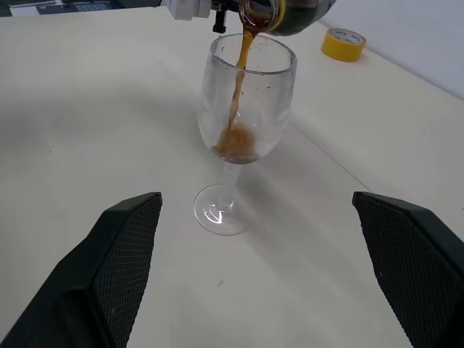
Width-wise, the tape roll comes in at 9.0 cm.
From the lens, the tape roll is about 62.4 cm away.
